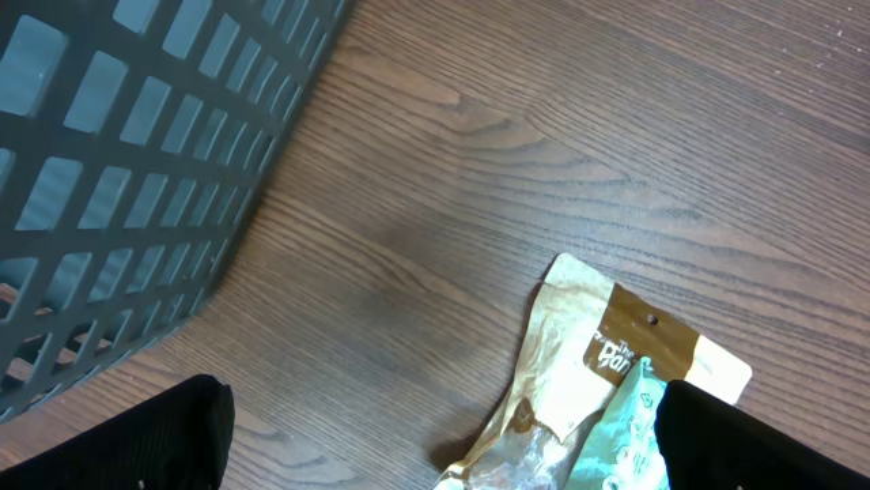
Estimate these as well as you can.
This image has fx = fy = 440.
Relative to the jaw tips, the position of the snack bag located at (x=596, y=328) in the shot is higher.
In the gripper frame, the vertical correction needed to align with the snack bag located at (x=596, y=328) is 103 mm down.
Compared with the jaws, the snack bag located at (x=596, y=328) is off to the right.
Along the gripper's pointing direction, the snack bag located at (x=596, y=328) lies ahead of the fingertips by 166 mm.
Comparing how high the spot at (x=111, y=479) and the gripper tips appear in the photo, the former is lower.
